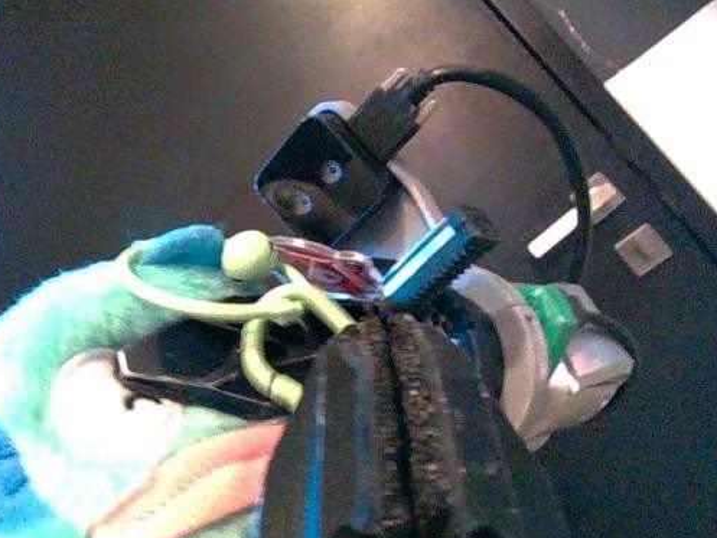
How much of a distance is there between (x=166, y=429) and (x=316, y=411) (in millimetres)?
36

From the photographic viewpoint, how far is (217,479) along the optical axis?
9.6cm

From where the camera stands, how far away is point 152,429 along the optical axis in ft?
0.32

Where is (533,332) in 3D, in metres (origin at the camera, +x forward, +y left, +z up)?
(0.170, -0.050, -0.018)

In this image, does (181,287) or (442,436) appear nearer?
(442,436)

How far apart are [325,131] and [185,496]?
0.13 meters

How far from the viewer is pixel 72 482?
9.6 centimetres

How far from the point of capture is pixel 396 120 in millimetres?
190

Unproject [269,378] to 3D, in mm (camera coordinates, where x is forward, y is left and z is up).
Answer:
(107, 16, -20)

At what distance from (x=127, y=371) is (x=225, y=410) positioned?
1.9 centimetres

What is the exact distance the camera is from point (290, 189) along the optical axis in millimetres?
209

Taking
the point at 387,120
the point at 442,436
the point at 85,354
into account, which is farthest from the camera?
the point at 387,120

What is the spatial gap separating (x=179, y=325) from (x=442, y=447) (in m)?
0.06

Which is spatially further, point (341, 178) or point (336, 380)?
point (341, 178)

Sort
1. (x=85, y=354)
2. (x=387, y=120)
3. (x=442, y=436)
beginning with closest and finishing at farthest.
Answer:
(x=442, y=436), (x=85, y=354), (x=387, y=120)

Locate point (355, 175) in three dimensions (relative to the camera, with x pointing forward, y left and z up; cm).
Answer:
(19.8, 0.1, 3.2)

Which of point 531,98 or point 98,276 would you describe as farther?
point 531,98

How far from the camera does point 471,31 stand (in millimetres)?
752

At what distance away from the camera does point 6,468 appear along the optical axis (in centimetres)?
10.2

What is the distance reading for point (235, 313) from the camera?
10.9 centimetres

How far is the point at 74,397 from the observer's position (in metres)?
0.10

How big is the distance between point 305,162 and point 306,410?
0.14m

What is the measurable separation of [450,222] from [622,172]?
0.66 metres
